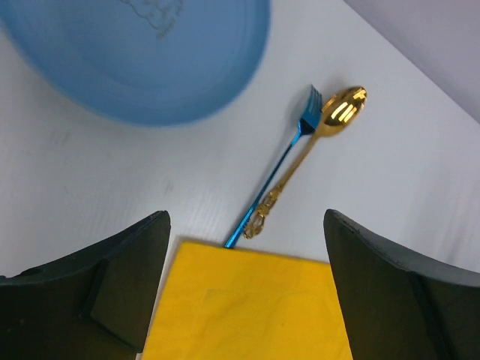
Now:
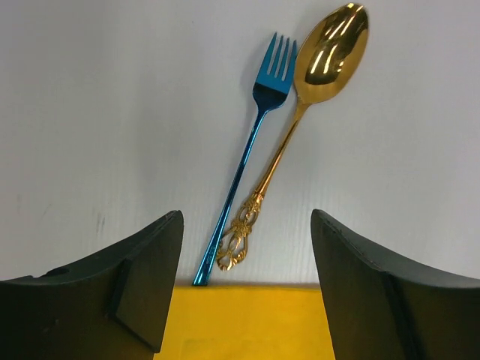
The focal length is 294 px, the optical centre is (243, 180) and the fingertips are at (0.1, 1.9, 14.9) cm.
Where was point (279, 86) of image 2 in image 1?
[311, 122]
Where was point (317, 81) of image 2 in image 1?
[332, 125]
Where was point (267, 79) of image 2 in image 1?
[307, 116]
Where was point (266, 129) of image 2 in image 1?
[294, 147]
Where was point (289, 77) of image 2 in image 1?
[318, 118]
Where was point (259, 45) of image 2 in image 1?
[302, 91]
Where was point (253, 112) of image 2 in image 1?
[291, 134]
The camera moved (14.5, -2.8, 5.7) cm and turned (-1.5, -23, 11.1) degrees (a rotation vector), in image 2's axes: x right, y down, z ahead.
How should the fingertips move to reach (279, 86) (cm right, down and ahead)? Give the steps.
Match in image 1: (311, 122)
Lens distortion: small
With the camera's turn undone = (311, 122) rotated by (1.5, 23, -11.1) degrees = (439, 74)
Parallax in x = 439 − 279 = 160 px
Pixels from centre = 439 − 243 = 196 px
Depth = (focal length × move right − pixels from centre × move ahead) ÷ parallax = (294 × 14.5 − 196 × 5.7) ÷ 160 = (4263 − 1117.2) ÷ 160 = 3145.8 ÷ 160 = 19.7 cm
Right of the camera = (x − centre x) × depth ÷ focal length = (279 − 243) × 19.7 ÷ 294 = 2.4 cm
Down from the camera = (y − centre y) × depth ÷ focal length = (86 − 180) × 19.7 ÷ 294 = -6.3 cm
Offset = (right, down, depth) − fingertips = (2.4, -6.3, 19.7) − (0.1, 1.9, 14.9) = (2.3, -8.2, 4.8) cm
If I closed now, would that point be between the fingertips? no
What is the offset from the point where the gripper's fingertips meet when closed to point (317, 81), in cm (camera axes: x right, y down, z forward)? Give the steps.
Match in image 1: (332, 125)
Lens distortion: small
With the camera's turn undone = (332, 125) rotated by (1.5, 23, -11.1) degrees = (471, 70)
Parallax in x = 471 − 317 = 154 px
Pixels from centre = 471 − 243 = 228 px
Depth = (focal length × move right − pixels from centre × move ahead) ÷ parallax = (294 × 14.5 − 228 × 5.7) ÷ 154 = (4263 − 1299.6) ÷ 154 = 2963.4 ÷ 154 = 19.2 cm
Right of the camera = (x − centre x) × depth ÷ focal length = (317 − 243) × 19.2 ÷ 294 = 4.8 cm
Down from the camera = (y − centre y) × depth ÷ focal length = (81 − 180) × 19.2 ÷ 294 = -6.5 cm
Offset = (right, down, depth) − fingertips = (4.8, -6.5, 19.2) − (0.1, 1.9, 14.9) = (4.7, -8.4, 4.3) cm
If I closed now, would that point be between the fingertips? no
